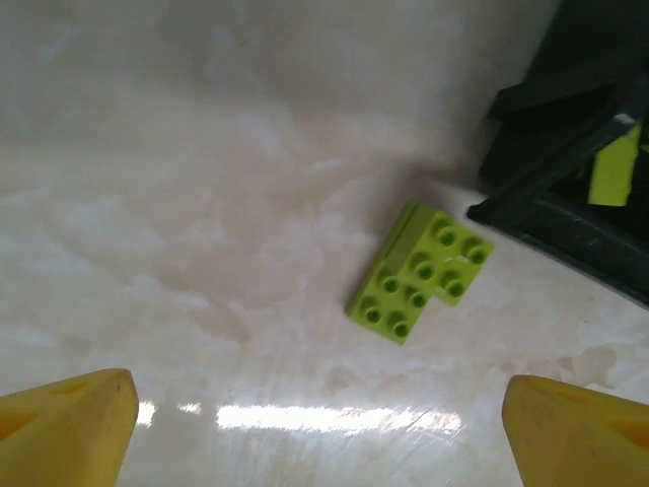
Question: Give the depth of the worktop at x=204, y=203 relative to the camera.
a. 306 mm
b. 175 mm
Answer: b

Question: Estimate how far pixel x=539, y=362 lies from the black bin at x=568, y=217 in the physical scene.
a. 101 mm
b. 43 mm
c. 66 mm
d. 156 mm
Answer: a

Question: Depth to the lone lime green lego at x=418, y=272, please.
a. 164 mm
b. 394 mm
c. 254 mm
d. 106 mm
Answer: a

